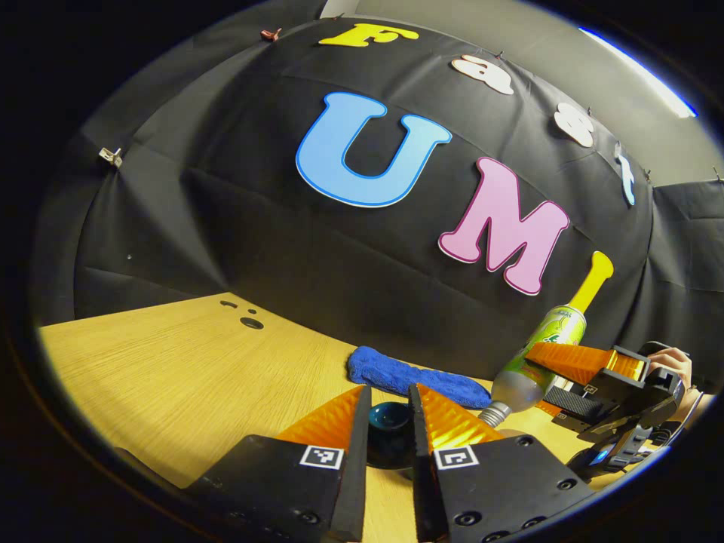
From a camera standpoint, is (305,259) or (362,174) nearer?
(362,174)

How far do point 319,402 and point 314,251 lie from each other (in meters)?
0.393

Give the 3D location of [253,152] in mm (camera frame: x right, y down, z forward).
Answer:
(-300, -352, 525)

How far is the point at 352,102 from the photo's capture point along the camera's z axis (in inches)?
19.70

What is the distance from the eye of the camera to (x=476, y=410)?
1.326ft

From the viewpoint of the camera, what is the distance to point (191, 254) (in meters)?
0.579

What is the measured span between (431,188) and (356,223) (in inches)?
8.26

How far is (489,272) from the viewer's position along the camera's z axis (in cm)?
57.5

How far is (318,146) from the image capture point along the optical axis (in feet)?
1.713

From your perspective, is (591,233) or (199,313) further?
(591,233)

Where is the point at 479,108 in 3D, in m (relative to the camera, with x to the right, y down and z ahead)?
(0.338, -0.590, 0.531)

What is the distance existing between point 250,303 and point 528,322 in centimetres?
83.1

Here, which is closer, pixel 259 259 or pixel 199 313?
pixel 199 313

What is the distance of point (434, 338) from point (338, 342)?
0.842ft

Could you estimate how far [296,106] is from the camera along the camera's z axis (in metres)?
0.494

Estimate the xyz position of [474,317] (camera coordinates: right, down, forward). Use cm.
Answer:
(30.1, 14.3, 59.8)

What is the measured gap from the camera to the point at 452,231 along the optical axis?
56.2cm

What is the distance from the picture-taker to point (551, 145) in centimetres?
52.9

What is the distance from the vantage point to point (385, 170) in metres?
0.541

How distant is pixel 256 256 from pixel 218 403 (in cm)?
46.3

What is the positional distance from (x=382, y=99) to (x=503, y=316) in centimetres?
78.2
